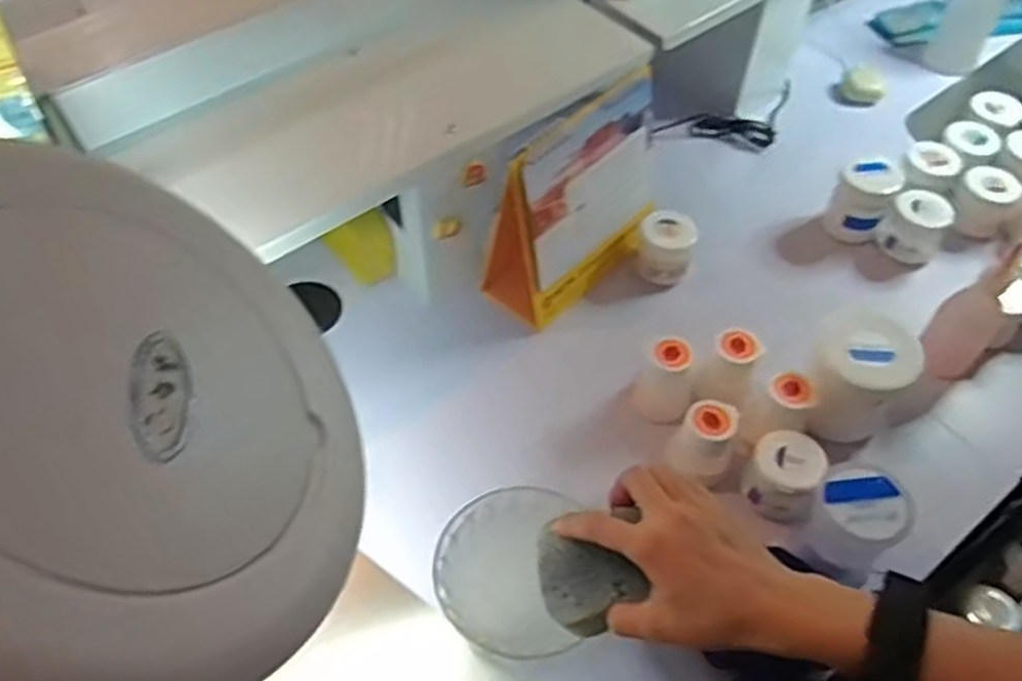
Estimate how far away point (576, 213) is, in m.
0.665
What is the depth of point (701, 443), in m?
0.606
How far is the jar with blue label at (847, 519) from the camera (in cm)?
57.6
